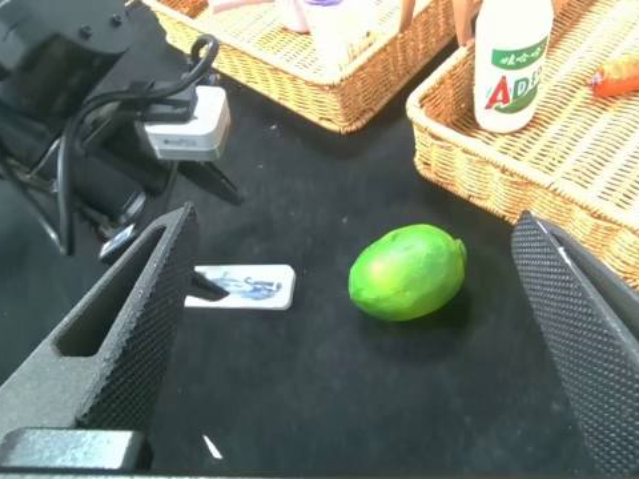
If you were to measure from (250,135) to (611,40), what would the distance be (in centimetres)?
36.8

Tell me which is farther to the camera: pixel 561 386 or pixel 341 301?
pixel 341 301

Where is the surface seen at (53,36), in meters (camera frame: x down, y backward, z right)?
(-0.097, -0.207, -0.127)

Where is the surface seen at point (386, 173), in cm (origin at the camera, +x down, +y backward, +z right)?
(-6.1, -40.1, 6.2)

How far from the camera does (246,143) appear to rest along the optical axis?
1.578 ft

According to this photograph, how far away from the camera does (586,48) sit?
40.3 cm

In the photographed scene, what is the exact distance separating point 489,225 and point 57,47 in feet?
1.002

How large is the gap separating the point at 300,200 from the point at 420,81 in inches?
7.21

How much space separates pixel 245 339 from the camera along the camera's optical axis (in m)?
0.352

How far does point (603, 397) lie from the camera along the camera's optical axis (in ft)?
0.259

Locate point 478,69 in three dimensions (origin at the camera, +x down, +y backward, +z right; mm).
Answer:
(-134, -339, 125)

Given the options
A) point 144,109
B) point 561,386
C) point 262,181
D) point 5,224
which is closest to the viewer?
point 144,109

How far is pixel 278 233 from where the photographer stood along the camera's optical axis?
40.0 centimetres

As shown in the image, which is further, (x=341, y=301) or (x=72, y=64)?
(x=341, y=301)

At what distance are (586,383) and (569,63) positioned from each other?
1.349ft

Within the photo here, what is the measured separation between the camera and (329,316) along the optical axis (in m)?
0.342

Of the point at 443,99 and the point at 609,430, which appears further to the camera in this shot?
the point at 443,99

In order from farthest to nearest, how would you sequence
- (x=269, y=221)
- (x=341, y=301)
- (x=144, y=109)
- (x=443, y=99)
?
(x=269, y=221) > (x=443, y=99) > (x=341, y=301) > (x=144, y=109)

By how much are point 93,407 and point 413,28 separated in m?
0.436

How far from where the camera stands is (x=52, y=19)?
0.206 m

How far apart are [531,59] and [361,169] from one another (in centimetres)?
16.5

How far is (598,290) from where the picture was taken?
87 mm

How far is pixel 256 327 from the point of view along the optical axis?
35.5 cm
